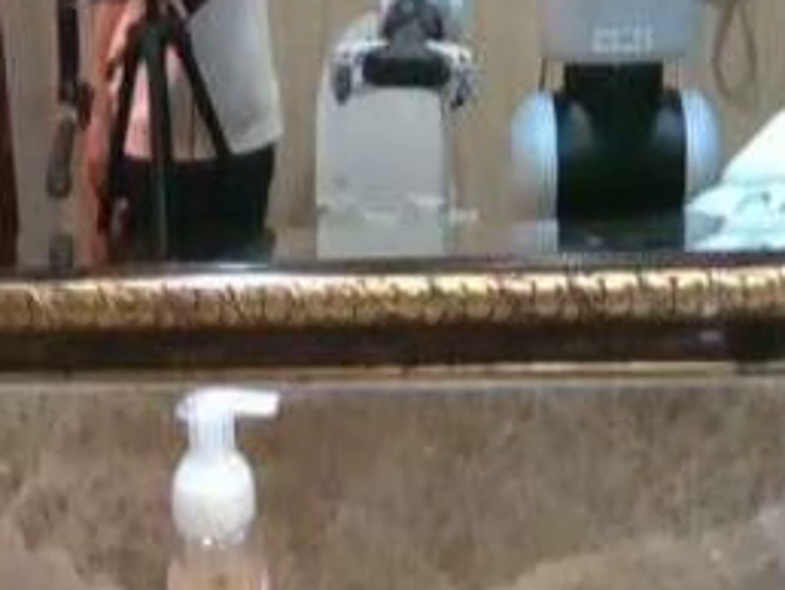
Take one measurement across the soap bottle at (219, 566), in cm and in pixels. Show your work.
Actual size ≈ 4.8 cm
Edge pixels: (168, 567), (265, 566)
Apparent size = sqrt((265 - 168)^2 + (567 - 566)^2) = 97 px
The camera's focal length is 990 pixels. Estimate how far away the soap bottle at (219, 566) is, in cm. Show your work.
Depth = focal length * actual size / apparent size = 990 * 4.8 / 97 = 49.0 cm
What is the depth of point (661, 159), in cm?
121.1
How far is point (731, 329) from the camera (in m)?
0.55
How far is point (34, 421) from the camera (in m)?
0.60
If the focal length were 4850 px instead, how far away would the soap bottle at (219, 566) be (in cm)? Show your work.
Depth = focal length * actual size / apparent size = 4850 * 4.8 / 97 = 240.0 cm
